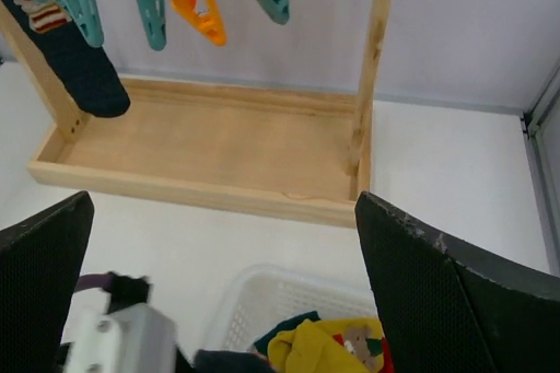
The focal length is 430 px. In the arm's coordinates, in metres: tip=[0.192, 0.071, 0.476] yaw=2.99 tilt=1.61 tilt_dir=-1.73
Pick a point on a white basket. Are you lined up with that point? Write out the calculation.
White basket: pixel (268, 294)
Going straight down, the gripper lands at: (253, 357)
Offset right in the image ≈ 0.011 m
Offset up in the image ≈ 0.128 m
Image right, in the arm's axes = (cos(yaw), sin(yaw)) = (cos(2.99), sin(2.99)) = (-0.989, 0.151)
Image up, in the arm's axes = (-sin(yaw), cos(yaw)) = (-0.151, -0.989)
Move = offset right × image right + offset up × image up = 0.011 × (-0.989, 0.151) + 0.128 × (-0.151, -0.989) = (-0.030, -0.125) m
New position = tip + move = (0.192, 0.071) + (-0.030, -0.125) = (0.162, -0.054) m
Length of the move = √((-0.030)² + (-0.125)²) = 0.129 m
Lined up (within 0.02 m)? 0.129 ≥ 0.02, so no
